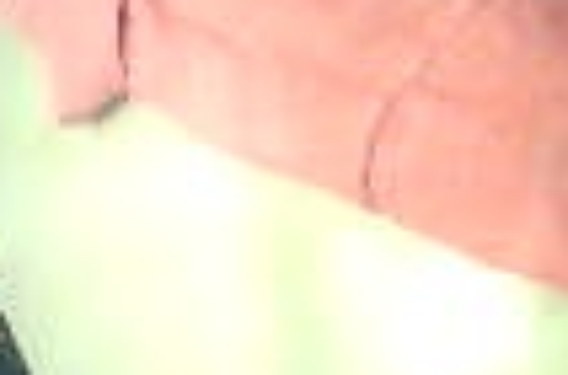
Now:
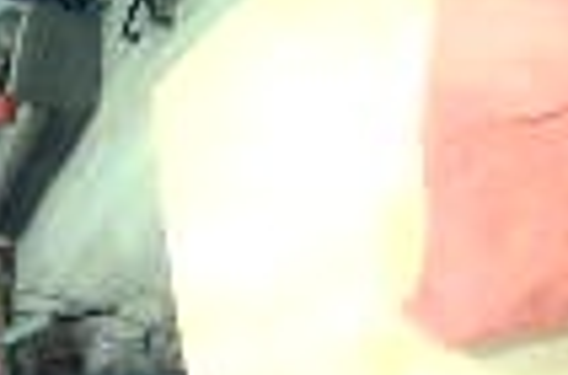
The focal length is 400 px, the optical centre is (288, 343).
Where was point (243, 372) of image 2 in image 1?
[2, 248]
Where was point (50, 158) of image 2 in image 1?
out of view
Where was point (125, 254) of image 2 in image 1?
hidden
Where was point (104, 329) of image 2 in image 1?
hidden
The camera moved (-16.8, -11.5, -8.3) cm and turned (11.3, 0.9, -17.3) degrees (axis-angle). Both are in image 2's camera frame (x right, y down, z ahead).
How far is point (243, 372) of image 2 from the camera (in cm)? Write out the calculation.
In image 1: (2, 248)
Lens distortion: too large to triangulate
Estimated depth: about 37.2 cm
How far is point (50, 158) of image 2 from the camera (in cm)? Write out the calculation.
In image 1: out of view, so can't triangulate
Estimated depth: about 270.3 cm
